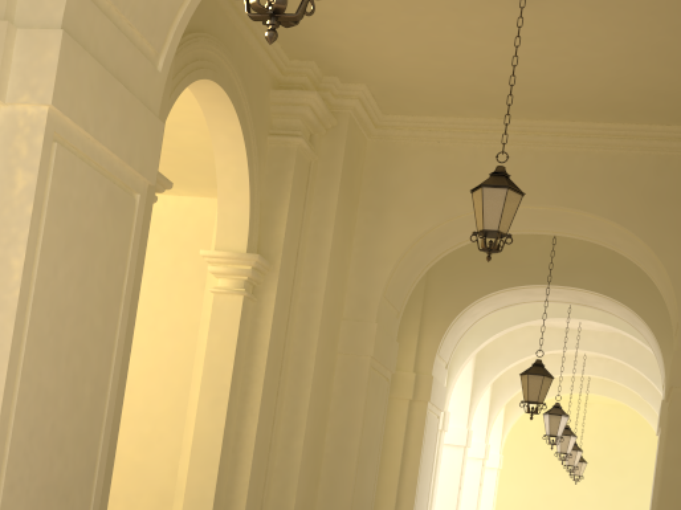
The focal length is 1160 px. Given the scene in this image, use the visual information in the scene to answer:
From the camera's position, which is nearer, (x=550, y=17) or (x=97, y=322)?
(x=97, y=322)

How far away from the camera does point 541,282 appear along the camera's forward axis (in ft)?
61.6

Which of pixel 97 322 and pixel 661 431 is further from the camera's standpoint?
pixel 661 431

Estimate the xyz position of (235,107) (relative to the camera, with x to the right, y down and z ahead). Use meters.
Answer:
(-1.09, -1.48, 12.20)

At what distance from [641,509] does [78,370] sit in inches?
1360

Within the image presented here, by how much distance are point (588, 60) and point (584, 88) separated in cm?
77

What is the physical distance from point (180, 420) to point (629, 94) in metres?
9.72

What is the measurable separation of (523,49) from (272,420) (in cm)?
485

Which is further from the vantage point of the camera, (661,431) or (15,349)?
(661,431)

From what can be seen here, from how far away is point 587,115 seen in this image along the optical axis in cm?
1416

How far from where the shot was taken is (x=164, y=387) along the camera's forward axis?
65.1 ft

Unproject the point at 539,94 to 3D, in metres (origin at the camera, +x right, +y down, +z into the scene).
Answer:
(2.24, -1.77, 13.71)

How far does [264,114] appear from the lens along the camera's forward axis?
13336 millimetres

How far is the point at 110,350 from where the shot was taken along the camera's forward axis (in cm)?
737

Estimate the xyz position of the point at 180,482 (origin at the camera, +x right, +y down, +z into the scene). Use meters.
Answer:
(-1.80, 2.55, 12.81)

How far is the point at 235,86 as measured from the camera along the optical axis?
40.2ft

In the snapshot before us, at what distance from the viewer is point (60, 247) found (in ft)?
21.9

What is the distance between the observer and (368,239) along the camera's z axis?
1486cm

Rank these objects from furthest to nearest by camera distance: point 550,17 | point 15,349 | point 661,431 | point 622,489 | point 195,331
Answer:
point 622,489
point 195,331
point 661,431
point 550,17
point 15,349

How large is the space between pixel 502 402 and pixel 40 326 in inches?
1014

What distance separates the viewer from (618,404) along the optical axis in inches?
1545

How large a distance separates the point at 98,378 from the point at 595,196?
8557mm

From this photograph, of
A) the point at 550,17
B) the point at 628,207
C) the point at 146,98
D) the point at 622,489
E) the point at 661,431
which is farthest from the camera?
the point at 622,489
